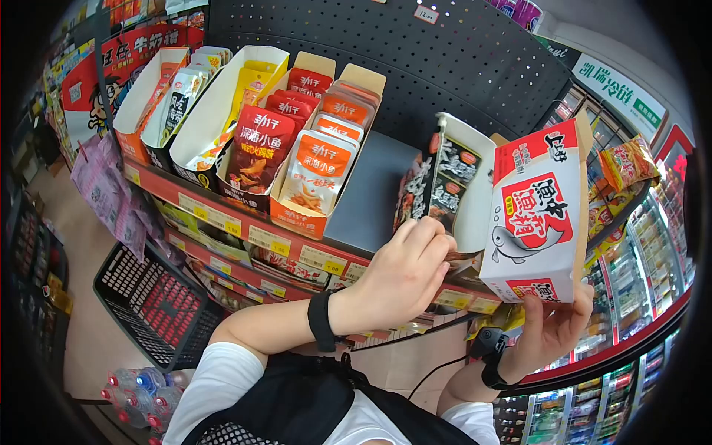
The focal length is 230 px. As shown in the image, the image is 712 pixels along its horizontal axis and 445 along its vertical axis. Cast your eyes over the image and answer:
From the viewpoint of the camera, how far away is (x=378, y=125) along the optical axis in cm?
45.5

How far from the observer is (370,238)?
305 mm

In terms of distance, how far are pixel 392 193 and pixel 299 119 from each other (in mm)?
180

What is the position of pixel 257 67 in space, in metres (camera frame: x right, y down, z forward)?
(-0.159, -0.232, 0.301)

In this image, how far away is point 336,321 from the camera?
8.04 inches

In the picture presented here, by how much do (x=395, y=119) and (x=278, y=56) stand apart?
25.7cm

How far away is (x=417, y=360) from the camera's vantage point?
4.064 ft

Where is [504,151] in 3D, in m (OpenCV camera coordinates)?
(0.186, -0.069, 0.232)

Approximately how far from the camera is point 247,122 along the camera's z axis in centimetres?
22.8

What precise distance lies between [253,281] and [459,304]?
0.427m

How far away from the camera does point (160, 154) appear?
22.6cm

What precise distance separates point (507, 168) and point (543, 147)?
53 millimetres

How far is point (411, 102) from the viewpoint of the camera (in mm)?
395

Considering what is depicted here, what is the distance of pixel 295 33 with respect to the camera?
1.056 ft

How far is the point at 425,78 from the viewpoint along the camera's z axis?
1.156 feet

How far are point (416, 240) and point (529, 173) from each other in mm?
141

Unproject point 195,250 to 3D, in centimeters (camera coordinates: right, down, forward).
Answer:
(-39.4, 10.7, 45.9)

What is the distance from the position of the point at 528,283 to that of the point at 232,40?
1.998 ft
